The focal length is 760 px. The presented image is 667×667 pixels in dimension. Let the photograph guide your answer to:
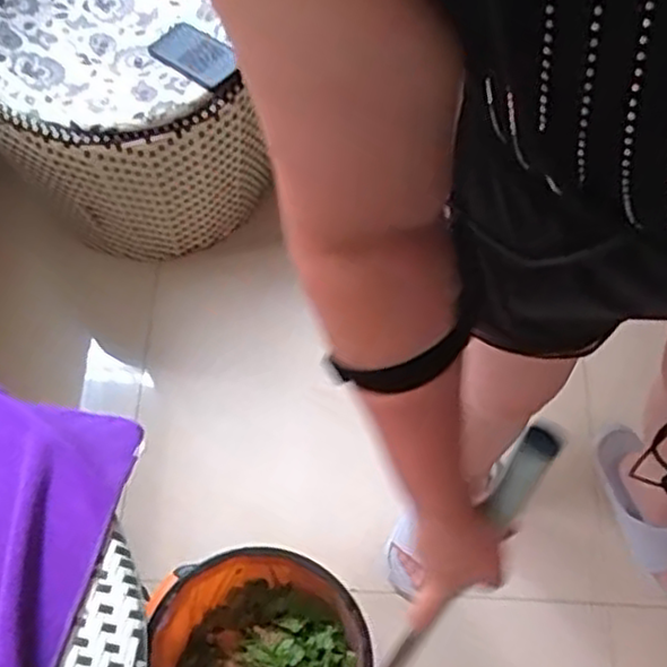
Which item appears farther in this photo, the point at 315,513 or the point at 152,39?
the point at 315,513

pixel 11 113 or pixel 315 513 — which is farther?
pixel 315 513

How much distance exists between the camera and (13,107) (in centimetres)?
116.0

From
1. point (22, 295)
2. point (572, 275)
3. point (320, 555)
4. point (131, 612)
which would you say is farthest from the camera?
point (22, 295)

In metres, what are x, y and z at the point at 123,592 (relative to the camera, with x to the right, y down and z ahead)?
(-0.186, 0.230, 0.648)

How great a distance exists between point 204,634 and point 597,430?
27.85 inches

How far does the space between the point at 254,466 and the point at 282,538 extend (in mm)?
155

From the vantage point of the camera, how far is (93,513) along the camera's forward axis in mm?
692

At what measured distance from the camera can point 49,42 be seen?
1255 millimetres

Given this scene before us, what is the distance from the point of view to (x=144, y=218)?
1.345 meters

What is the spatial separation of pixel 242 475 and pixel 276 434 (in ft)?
0.360

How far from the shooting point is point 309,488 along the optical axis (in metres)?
1.479

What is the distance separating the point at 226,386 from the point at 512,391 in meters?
0.858

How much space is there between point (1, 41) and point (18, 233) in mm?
653

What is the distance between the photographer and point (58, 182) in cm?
124.8

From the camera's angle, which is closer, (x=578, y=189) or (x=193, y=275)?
(x=578, y=189)

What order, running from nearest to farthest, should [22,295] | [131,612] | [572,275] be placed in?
1. [572,275]
2. [131,612]
3. [22,295]

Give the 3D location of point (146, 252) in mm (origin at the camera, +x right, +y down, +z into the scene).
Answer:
(-357, -150, 1457)

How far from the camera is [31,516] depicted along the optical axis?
2.167ft

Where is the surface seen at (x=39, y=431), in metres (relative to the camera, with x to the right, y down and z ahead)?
(-0.283, 0.094, 0.716)

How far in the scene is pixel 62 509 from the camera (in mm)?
680

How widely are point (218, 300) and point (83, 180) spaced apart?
1.420ft

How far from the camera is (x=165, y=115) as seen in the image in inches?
45.53
